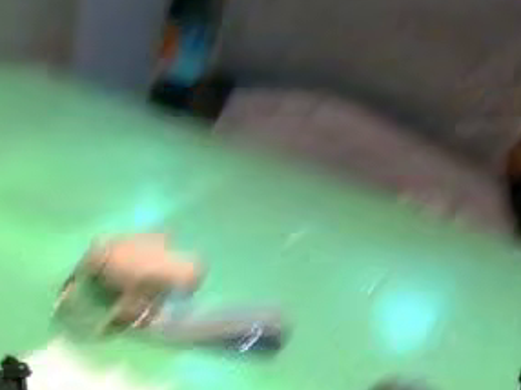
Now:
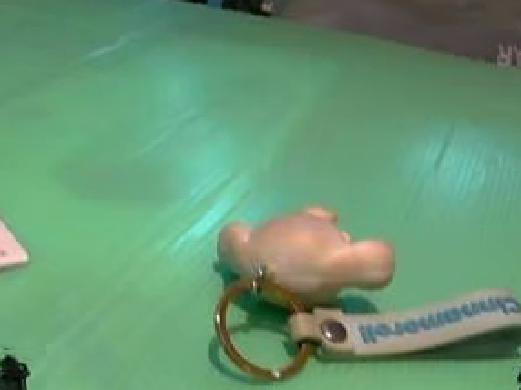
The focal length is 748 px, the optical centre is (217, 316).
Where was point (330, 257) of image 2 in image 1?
[152, 266]
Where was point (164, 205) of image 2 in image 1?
[62, 231]
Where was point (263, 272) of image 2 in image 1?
[101, 266]
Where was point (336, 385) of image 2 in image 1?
[138, 349]
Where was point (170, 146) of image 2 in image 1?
[83, 197]
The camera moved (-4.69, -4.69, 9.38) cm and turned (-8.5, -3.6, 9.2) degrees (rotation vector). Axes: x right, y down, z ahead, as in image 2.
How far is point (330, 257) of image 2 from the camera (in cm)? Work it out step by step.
In image 1: (152, 266)
Lens distortion: small
Without the rotation = (152, 266) rotated by (8.5, 3.6, -9.2) degrees = (182, 161)
Parallax in x = 182 - 330 = -148 px
Pixels from centre = 182 - 217 = -35 px
Depth = (focal length * move right - pixels from centre * move ahead) / parallax = (748 * (-4.69) - (-35) * 9.38) / (-148) = (-3508.12 - (-328.3)) / (-148) = -3179.82 / (-148) = 21.5 cm
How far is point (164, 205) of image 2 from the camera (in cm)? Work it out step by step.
In image 1: (62, 231)
Lens distortion: small
Without the rotation = (62, 231) rotated by (8.5, 3.6, -9.2) degrees = (86, 141)
Parallax in x = 86 - 164 = -78 px
Pixels from centre = 86 - 217 = -131 px
Depth = (focal length * move right - pixels from centre * move ahead) / parallax = (748 * (-4.69) - (-131) * 9.38) / (-78) = (-3508.12 - (-1228.78)) / (-78) = -2279.34 / (-78) = 29.2 cm
